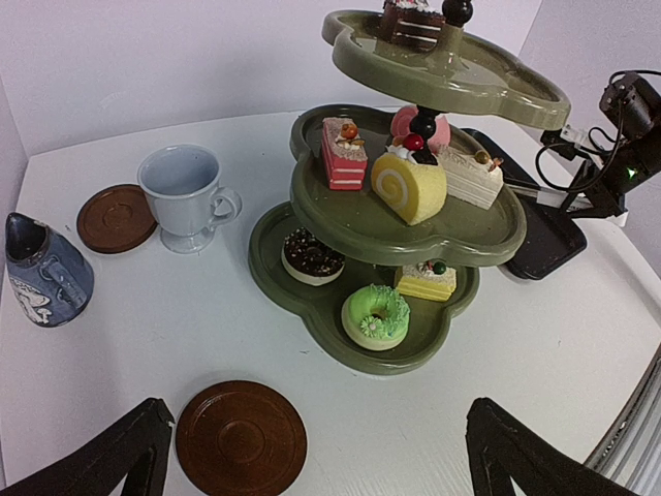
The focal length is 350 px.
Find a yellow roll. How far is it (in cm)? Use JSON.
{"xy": [414, 188], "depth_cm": 24.9}
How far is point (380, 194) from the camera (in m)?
0.278
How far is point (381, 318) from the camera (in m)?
0.347
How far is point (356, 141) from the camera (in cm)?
27.1
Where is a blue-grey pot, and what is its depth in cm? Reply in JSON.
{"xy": [52, 276], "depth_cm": 23.9}
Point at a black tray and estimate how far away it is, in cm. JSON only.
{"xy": [554, 240], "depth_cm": 51.9}
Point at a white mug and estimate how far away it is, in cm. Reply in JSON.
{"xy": [178, 176], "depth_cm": 35.7}
